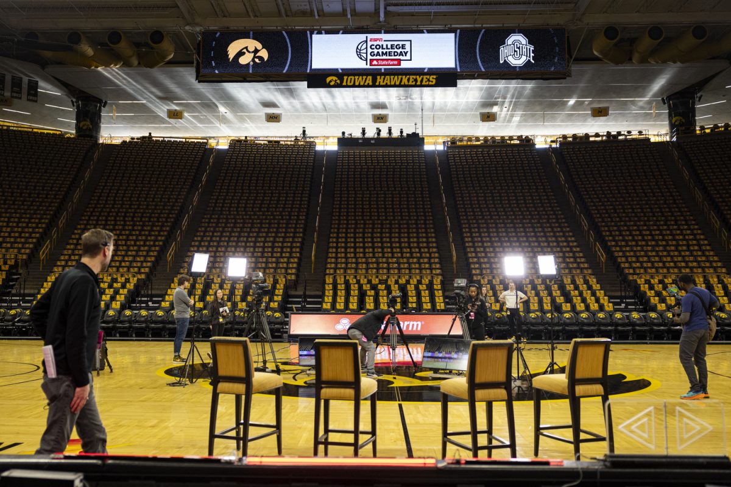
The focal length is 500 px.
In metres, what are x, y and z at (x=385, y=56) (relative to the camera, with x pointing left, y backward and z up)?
(-0.36, -9.16, 3.45)

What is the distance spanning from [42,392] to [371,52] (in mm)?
7524

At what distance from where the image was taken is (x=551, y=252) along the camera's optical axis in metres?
15.8

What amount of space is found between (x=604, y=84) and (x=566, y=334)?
35.5 feet

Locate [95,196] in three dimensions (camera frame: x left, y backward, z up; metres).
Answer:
(10.15, -18.72, 1.75)

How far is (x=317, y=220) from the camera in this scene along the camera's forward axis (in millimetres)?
18422

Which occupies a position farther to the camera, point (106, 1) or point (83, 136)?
point (83, 136)

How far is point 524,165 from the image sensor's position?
21.2 m

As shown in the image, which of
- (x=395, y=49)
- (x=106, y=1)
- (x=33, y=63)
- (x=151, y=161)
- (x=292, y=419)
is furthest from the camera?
(x=151, y=161)

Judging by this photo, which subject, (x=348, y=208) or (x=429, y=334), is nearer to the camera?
(x=429, y=334)

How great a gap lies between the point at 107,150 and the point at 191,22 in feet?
34.8

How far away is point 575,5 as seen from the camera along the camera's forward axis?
43.9 feet

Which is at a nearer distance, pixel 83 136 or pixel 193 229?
pixel 193 229

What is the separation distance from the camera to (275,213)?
60.1 feet

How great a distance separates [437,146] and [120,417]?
80.3 feet

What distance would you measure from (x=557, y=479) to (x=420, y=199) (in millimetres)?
17467

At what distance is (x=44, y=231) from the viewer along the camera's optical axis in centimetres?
1695

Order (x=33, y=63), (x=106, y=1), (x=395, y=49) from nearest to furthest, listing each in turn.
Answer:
(x=395, y=49) → (x=106, y=1) → (x=33, y=63)

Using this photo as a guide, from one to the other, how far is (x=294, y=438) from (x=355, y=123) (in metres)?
21.0

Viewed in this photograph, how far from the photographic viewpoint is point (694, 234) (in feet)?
53.9

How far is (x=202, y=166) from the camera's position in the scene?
21828 millimetres

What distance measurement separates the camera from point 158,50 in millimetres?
14367

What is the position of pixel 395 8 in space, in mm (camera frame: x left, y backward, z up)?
(-822, -13836, 6535)
